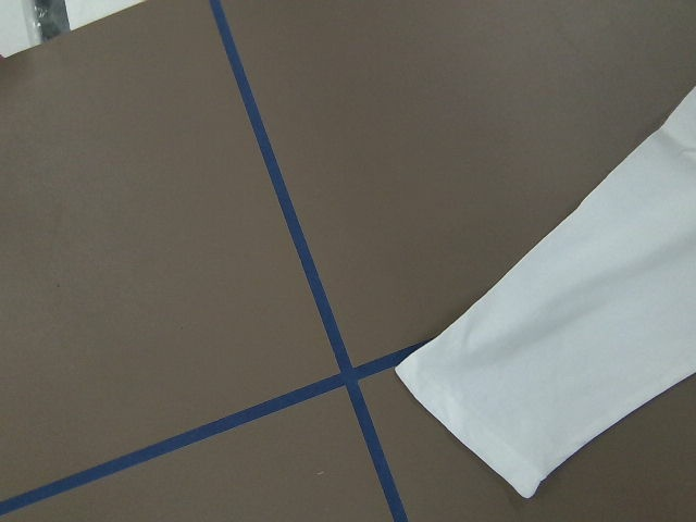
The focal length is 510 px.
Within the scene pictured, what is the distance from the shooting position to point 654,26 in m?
0.437

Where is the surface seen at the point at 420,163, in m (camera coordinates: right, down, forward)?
(0.061, -0.085, 0.430)

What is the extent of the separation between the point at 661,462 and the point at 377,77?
38.1 centimetres

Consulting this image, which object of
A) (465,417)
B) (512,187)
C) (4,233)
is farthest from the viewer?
(4,233)

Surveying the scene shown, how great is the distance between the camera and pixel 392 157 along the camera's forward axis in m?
0.434

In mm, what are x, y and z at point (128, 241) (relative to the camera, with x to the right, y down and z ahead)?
(-190, -19, 438)

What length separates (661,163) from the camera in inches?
16.17

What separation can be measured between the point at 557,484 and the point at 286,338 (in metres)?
0.231

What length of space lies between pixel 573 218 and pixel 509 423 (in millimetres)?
171

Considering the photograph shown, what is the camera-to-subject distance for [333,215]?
0.428 m

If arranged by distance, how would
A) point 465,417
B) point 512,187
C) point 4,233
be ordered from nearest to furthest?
point 465,417, point 512,187, point 4,233

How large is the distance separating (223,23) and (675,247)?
438mm

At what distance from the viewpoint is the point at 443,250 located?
41.4cm

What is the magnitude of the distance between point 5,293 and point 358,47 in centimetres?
37.8

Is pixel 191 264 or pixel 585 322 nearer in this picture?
pixel 585 322

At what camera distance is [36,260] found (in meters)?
0.441

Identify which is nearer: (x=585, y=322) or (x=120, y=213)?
(x=585, y=322)

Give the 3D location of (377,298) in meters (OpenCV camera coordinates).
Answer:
(0.024, 0.028, 0.411)

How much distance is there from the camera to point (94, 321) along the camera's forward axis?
16.77 inches

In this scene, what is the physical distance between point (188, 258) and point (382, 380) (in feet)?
0.628

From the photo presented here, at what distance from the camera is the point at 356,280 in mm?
415

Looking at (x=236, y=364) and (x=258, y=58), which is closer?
(x=236, y=364)

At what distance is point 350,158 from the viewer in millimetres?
437
